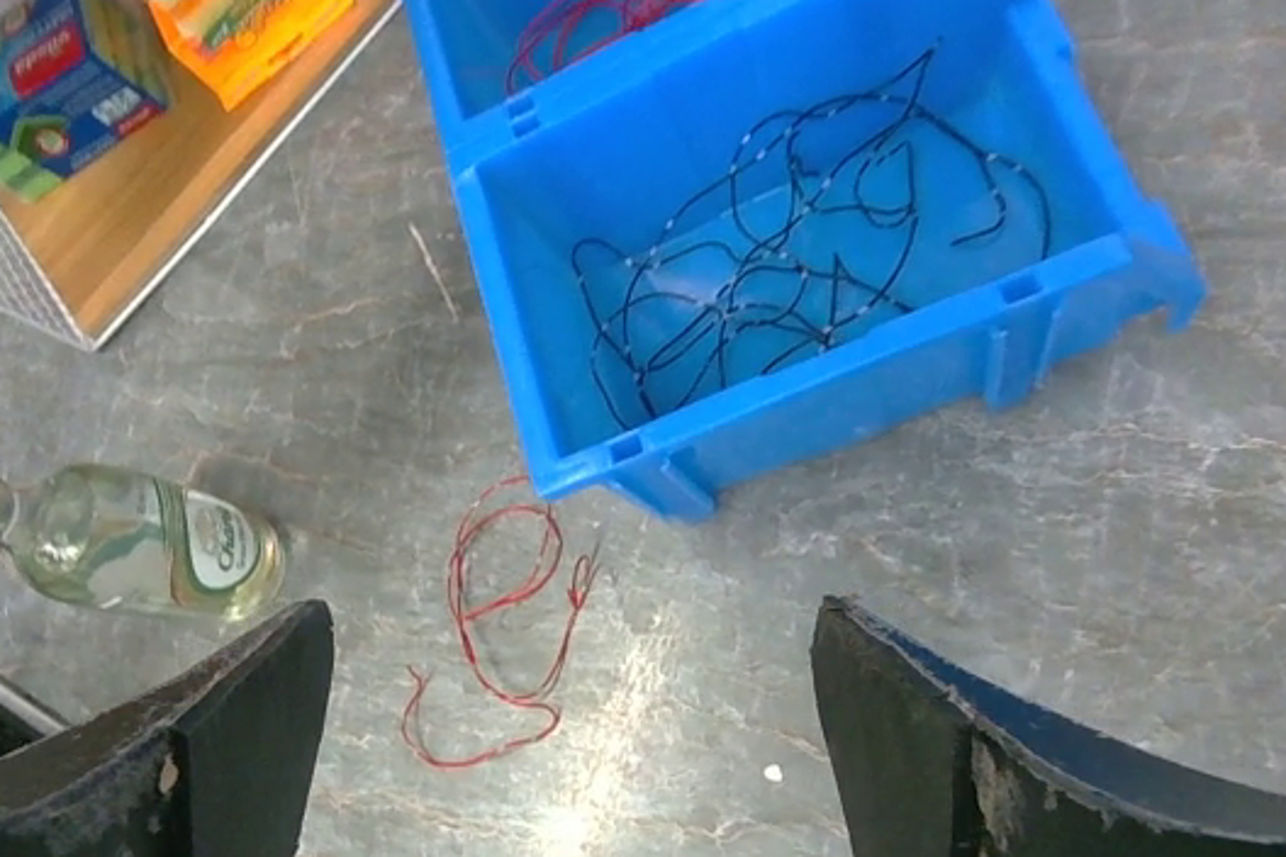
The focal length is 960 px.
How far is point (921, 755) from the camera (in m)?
0.103
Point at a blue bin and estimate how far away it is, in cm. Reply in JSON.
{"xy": [817, 215], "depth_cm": 43.0}
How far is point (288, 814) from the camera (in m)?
0.126
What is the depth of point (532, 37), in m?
0.508
